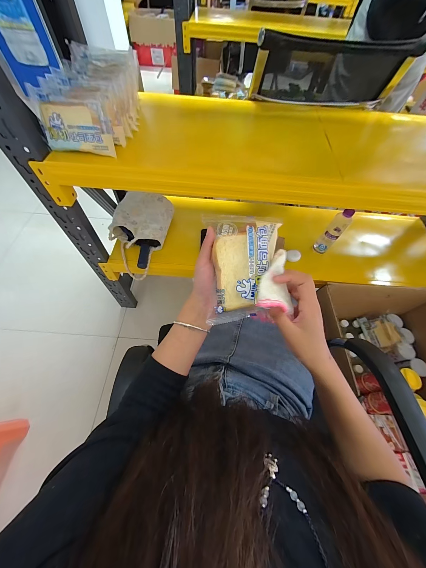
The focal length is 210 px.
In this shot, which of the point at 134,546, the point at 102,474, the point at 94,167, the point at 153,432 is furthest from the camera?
the point at 94,167

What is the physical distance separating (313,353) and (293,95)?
1831 millimetres

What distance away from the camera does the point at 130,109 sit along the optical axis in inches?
20.46

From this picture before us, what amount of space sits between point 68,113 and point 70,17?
332 mm

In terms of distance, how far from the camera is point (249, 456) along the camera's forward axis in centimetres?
20.0

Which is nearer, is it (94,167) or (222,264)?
(222,264)

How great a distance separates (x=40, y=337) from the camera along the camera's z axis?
1136mm

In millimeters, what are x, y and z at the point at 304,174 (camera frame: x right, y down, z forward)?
(249, -296, 577)

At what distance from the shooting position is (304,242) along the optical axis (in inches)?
40.19

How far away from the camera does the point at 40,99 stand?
16.21 inches

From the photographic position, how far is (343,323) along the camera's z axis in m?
0.950

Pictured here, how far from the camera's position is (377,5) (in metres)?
0.732

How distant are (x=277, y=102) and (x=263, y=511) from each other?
88.6 cm

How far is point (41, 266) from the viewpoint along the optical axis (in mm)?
1633

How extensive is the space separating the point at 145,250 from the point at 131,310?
0.460 meters

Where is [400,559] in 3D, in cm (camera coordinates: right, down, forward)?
(23.1, 33.9, 26.2)

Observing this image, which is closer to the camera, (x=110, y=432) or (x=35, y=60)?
(x=110, y=432)

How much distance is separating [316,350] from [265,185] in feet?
1.755

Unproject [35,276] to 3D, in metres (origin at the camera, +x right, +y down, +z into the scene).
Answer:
(-1.349, -0.059, 1.621)

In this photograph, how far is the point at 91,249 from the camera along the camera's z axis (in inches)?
28.13

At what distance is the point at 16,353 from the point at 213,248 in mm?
1214

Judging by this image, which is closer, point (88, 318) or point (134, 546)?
point (134, 546)

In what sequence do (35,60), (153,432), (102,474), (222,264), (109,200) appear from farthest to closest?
(35,60)
(109,200)
(222,264)
(153,432)
(102,474)
